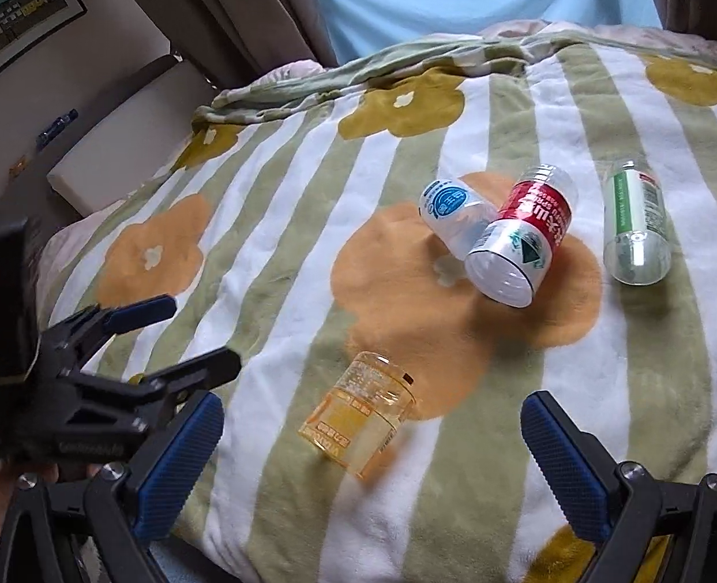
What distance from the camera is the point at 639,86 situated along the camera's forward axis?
0.340 m

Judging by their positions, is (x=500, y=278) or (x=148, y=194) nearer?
(x=500, y=278)

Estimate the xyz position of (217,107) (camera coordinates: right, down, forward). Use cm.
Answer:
(-39.7, -51.1, 84.1)

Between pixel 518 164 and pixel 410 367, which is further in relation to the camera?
pixel 518 164

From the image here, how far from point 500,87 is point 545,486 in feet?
1.894

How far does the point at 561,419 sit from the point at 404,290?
0.854 feet

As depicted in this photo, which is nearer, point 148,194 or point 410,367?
point 410,367

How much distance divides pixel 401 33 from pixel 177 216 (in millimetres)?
929

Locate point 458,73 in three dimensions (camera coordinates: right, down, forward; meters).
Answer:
(0.190, -0.422, 0.577)

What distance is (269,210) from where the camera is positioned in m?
0.549

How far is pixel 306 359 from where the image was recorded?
1.121 feet

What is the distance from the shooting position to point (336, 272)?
1.320ft

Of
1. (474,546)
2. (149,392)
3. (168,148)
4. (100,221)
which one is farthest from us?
(168,148)

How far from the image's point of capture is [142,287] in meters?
0.545

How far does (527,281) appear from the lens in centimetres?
23.7

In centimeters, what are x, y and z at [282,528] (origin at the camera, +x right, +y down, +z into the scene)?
(-6.5, 19.4, 24.1)

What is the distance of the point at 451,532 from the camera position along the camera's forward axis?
193mm

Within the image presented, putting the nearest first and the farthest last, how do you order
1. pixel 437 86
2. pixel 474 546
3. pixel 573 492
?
pixel 573 492
pixel 474 546
pixel 437 86

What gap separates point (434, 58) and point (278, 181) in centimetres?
40.2

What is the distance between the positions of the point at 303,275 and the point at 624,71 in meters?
0.596

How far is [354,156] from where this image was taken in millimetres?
543

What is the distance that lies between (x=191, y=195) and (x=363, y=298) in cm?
51.3

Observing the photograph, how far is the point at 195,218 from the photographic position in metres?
0.614
